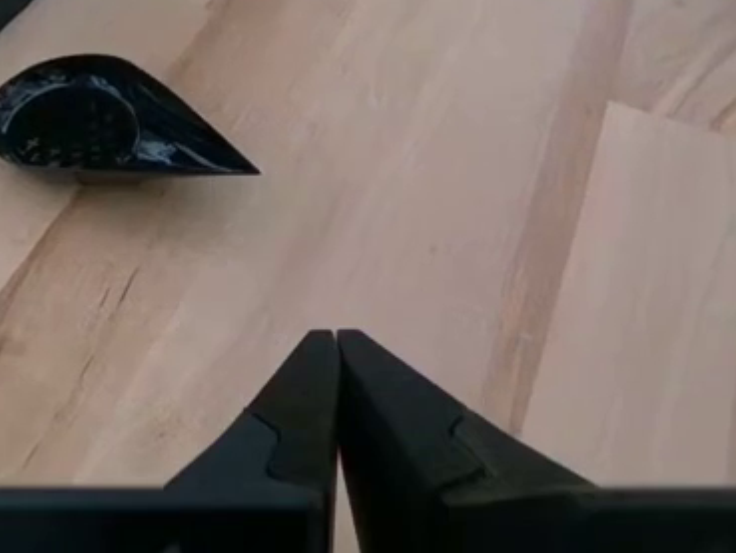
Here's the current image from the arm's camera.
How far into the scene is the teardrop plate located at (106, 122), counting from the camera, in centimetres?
About 18.3 cm from the camera.
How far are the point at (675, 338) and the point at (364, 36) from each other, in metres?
I'd say 0.139 m.
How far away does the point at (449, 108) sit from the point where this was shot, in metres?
It's about 0.216 m away.
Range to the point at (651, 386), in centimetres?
It's 17.5 cm away.
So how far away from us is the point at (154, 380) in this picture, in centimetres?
16.1 cm.
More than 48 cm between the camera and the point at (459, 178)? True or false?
False.
